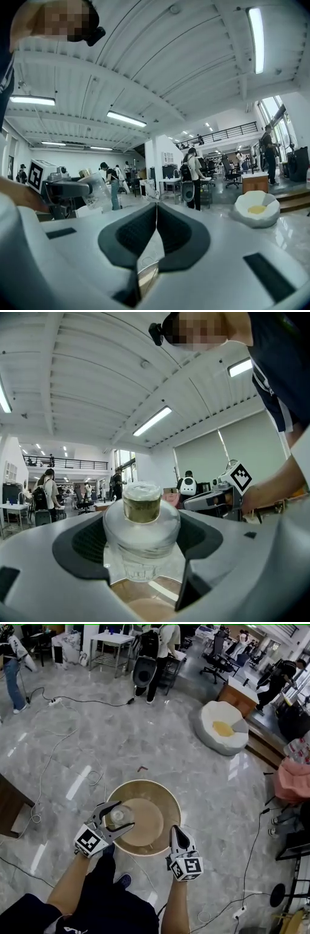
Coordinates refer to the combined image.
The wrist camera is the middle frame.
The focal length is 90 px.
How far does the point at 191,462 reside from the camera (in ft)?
11.21

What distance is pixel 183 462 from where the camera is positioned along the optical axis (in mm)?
3608

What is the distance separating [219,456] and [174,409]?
6.722 ft

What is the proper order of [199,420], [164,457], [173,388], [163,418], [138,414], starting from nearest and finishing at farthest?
[173,388], [138,414], [163,418], [199,420], [164,457]

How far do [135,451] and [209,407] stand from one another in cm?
302.5

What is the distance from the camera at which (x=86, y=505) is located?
243.4 centimetres

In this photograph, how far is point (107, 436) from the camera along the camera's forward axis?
2727mm

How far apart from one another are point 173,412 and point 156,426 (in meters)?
0.73

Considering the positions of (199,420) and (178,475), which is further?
(178,475)

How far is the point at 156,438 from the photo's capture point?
11.710 feet

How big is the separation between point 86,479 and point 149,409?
6129mm

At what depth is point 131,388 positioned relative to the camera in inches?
53.85

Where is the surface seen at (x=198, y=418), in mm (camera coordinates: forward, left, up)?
(2665, -1440, 1541)

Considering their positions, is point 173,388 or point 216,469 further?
point 216,469

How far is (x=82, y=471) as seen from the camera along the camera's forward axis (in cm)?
472.2

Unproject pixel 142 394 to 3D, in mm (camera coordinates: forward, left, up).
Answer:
(1560, 218, 1487)

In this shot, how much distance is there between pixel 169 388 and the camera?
4.723 ft
